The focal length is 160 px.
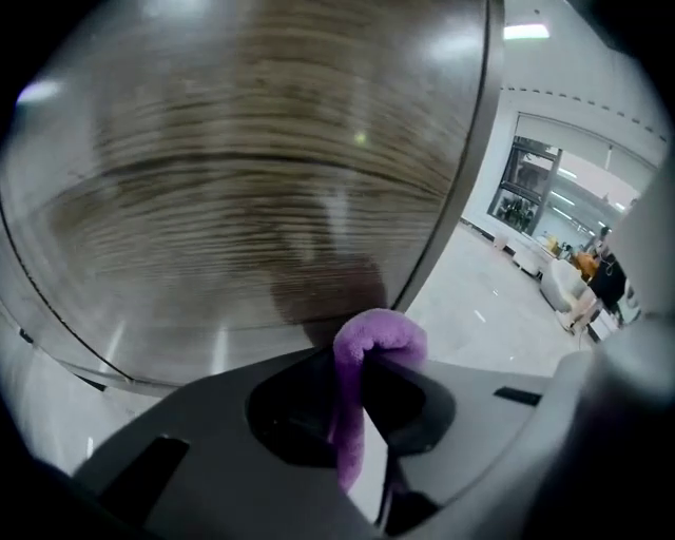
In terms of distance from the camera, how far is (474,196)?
2.48 meters

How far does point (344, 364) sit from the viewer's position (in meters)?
0.08

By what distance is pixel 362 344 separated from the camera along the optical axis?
0.272ft

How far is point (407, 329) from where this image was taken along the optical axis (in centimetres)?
8.5

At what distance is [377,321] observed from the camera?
3.46 inches

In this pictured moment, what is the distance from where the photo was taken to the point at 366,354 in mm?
85

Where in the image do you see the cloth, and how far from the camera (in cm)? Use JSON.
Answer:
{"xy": [349, 373], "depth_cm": 8.4}

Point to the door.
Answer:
(254,180)
